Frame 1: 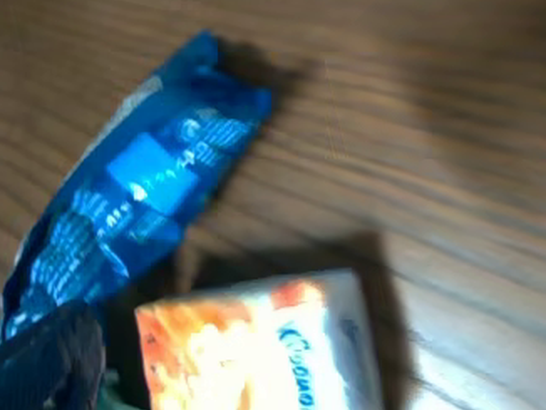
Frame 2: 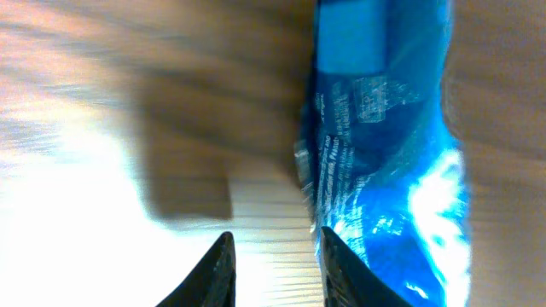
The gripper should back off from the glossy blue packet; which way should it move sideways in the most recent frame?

left

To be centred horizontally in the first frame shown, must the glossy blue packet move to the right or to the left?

right

